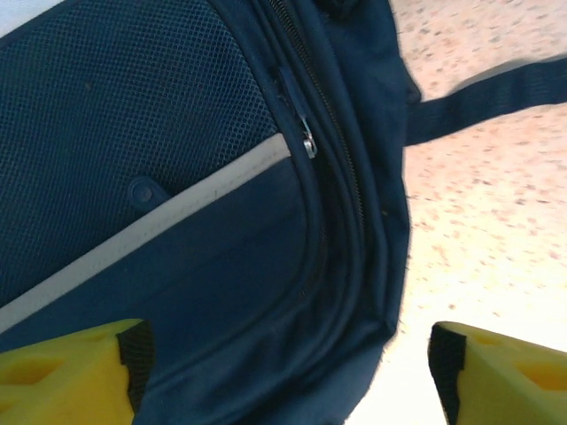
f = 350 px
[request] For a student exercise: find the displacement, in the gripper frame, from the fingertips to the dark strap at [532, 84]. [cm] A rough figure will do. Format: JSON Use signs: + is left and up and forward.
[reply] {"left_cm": -13, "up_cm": 5, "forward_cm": 13}
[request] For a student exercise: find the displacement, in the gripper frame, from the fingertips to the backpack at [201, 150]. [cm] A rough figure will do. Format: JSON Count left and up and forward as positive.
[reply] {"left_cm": 3, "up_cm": 3, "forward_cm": 7}
